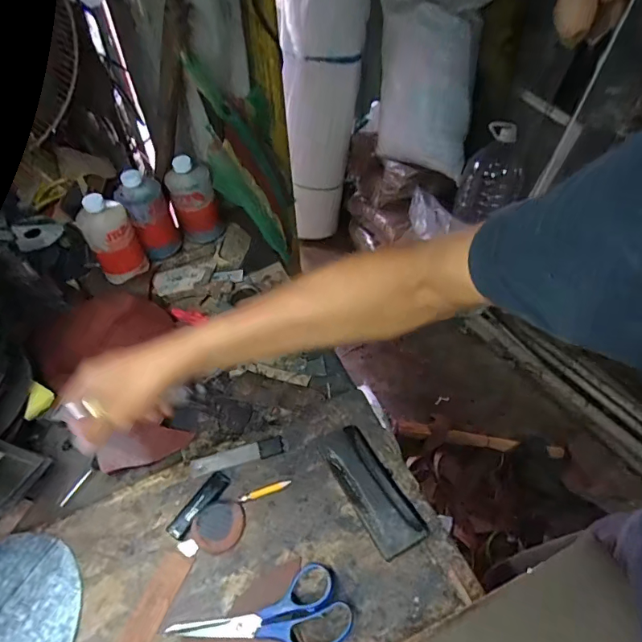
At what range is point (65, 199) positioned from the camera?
2.412ft

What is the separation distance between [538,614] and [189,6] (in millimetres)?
863

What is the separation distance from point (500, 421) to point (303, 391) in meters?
1.10

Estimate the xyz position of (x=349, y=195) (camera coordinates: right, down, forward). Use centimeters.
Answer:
(12.8, -56.1, 207.0)

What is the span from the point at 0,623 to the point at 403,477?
0.44 meters

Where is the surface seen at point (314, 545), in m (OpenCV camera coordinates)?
(-0.006, 0.241, 0.496)

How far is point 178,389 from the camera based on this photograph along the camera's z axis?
457mm

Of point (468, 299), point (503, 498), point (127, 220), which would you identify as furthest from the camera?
point (503, 498)

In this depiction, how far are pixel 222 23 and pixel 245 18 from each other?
0.259ft

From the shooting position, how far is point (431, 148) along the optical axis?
1567 millimetres

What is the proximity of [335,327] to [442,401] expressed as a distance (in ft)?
4.10

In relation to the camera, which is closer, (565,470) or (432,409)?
(565,470)

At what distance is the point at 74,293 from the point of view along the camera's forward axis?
0.73m

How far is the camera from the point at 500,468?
1.41 meters

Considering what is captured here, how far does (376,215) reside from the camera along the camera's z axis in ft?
5.88

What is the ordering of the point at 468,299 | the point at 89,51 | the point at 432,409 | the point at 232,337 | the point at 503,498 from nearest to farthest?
1. the point at 468,299
2. the point at 232,337
3. the point at 89,51
4. the point at 503,498
5. the point at 432,409

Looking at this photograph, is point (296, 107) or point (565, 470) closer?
point (565, 470)

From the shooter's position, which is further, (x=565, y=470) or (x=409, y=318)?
(x=565, y=470)

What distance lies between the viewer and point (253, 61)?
0.83 m

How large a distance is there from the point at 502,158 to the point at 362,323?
139.2 centimetres

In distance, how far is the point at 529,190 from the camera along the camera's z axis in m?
1.58

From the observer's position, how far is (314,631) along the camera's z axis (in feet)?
1.48

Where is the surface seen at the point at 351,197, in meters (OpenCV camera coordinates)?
(0.136, -0.543, 2.031)
